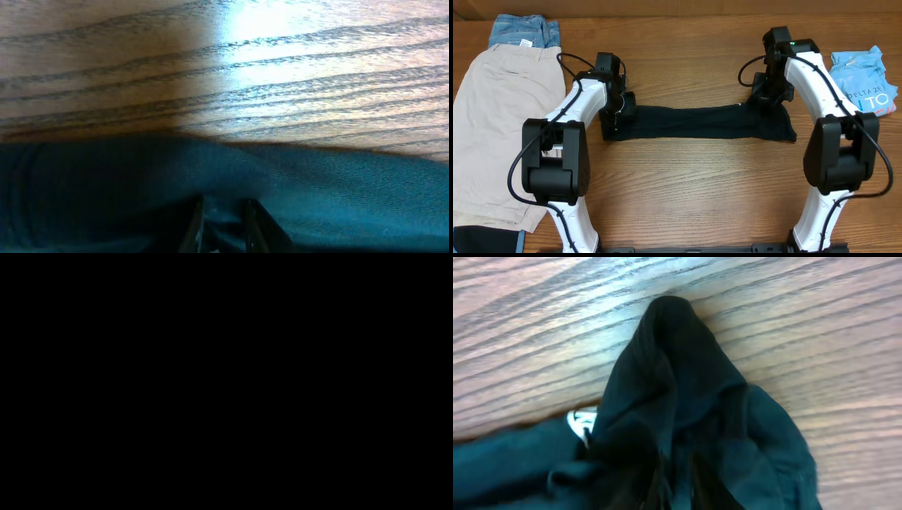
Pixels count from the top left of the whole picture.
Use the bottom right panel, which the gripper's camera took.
1. Work out how far left or right the small white label seen at (581, 423) is from the claw. Give it in inches.
left by 2.5
2. Distance the end effector must still advance to draw level with the small white label seen at (581, 423) (inches)?
2.1
